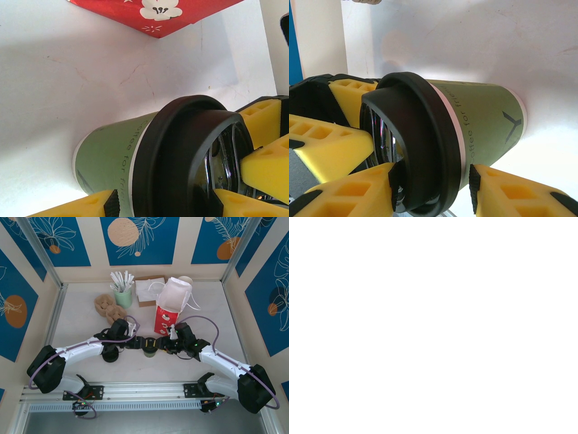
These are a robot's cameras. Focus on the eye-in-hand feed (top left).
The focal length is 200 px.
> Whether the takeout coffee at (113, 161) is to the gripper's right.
No.
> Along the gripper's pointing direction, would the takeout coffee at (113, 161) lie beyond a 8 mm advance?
Yes.
